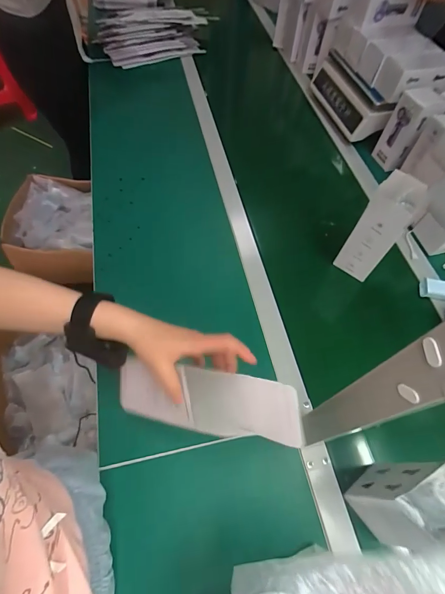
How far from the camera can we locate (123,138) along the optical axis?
99.5 centimetres

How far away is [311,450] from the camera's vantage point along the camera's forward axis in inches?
19.13

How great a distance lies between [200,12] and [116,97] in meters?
0.409

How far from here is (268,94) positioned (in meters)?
1.264

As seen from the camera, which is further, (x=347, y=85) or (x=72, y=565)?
(x=347, y=85)

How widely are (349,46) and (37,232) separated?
120.4cm

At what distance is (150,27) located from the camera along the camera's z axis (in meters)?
1.029

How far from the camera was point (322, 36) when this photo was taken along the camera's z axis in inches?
38.29

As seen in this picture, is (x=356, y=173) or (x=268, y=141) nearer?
(x=356, y=173)

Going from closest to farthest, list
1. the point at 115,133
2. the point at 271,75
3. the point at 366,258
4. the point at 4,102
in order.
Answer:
the point at 366,258
the point at 115,133
the point at 271,75
the point at 4,102

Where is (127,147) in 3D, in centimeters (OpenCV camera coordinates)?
(-29.6, -46.2, 99.2)

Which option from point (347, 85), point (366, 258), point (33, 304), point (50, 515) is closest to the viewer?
point (50, 515)

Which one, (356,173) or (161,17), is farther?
(161,17)

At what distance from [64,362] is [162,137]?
0.844 metres

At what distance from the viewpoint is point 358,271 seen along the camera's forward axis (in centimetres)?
64.6

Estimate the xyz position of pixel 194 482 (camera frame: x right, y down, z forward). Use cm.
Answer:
(-4.1, 27.0, 46.5)

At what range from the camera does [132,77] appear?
1070mm

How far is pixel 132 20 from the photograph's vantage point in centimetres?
102.1

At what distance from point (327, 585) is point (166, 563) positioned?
0.279 meters

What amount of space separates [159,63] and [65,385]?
3.717 feet

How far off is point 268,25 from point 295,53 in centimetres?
51.9

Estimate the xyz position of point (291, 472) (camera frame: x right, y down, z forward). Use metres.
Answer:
(0.098, 0.251, 0.458)

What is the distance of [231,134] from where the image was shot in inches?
56.24
